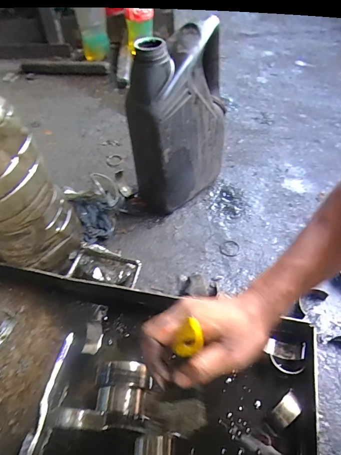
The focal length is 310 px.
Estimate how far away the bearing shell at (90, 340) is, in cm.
52.1
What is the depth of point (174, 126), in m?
0.579
